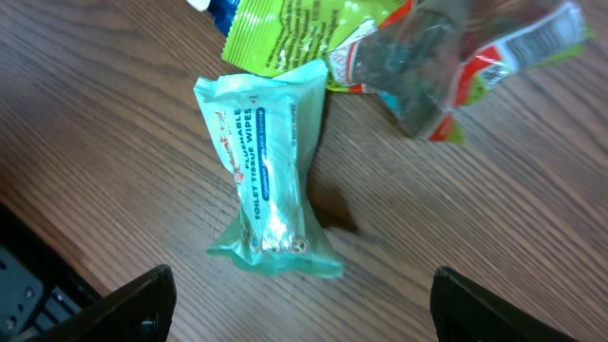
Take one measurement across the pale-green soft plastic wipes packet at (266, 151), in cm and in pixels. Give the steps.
Real size ≈ 11.3 cm
Edge pixels: (260, 76), (276, 273)
Size in the image = √((276 − 260)² + (273 − 76)²) = 198 px
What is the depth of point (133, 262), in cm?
25.4
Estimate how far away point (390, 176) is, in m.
0.19
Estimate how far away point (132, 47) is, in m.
0.22
